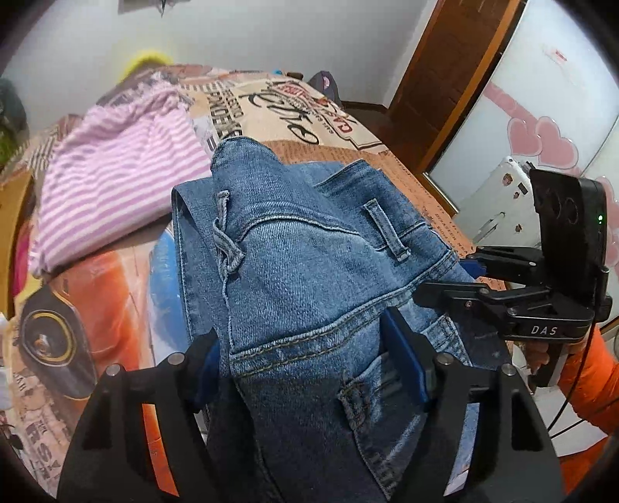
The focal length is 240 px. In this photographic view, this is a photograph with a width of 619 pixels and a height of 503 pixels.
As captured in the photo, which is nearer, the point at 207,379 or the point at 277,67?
the point at 207,379

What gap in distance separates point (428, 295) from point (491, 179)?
3.257 ft

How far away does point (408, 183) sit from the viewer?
0.47 m

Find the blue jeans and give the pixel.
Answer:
(310, 271)

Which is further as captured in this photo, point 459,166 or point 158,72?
point 459,166

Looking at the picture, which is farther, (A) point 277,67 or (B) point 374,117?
(B) point 374,117

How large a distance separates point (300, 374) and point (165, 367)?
50mm

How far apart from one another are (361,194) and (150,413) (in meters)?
0.26

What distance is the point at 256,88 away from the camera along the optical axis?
505 mm

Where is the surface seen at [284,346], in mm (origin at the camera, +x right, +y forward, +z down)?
(-10, 82, 36)

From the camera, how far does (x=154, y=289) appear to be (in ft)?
0.62

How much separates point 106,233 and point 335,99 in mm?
1718

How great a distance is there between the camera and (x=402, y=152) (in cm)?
167.7

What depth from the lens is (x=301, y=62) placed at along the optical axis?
4.371ft

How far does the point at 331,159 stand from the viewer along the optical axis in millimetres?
406

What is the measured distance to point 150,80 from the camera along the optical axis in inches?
16.01

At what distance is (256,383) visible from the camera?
7.8cm

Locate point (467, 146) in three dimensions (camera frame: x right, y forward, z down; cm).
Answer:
(90.6, 105.4, -59.3)

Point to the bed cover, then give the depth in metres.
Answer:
[341,139], 0.447 metres

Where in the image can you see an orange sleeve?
(588,391)
